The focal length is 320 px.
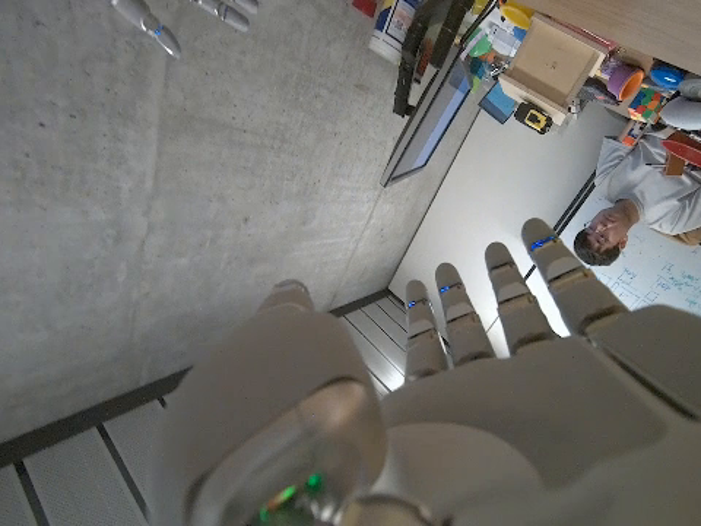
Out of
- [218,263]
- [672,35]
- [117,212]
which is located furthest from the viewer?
[218,263]

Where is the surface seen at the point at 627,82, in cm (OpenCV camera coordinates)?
(60.4, -36.2, 65.7)

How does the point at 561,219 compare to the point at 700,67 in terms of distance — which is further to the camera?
the point at 561,219

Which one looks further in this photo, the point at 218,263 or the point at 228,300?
the point at 228,300

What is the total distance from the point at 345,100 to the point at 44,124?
88.9 centimetres

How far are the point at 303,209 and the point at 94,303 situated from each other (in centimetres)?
78.4

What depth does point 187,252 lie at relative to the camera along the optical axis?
3.997 feet

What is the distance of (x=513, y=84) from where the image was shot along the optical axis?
605 millimetres

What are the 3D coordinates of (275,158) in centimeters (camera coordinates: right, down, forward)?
(-26.7, -35.0, 124.7)

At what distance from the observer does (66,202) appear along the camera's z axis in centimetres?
89.2

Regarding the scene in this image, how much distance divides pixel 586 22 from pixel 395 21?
65.0cm

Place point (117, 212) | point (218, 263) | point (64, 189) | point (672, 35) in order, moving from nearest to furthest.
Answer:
1. point (672, 35)
2. point (64, 189)
3. point (117, 212)
4. point (218, 263)

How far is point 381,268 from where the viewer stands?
253.0 cm

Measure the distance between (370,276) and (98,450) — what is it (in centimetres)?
168.4

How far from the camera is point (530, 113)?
638mm

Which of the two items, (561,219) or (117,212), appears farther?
(561,219)

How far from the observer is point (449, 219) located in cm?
237.1

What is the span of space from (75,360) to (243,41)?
41.80 inches

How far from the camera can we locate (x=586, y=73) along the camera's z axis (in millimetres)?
555

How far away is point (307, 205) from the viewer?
59.65 inches

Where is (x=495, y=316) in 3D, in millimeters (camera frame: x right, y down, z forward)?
(1057, 355, 2220)

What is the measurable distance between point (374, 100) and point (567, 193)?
130.0 cm

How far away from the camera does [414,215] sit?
2.398 meters
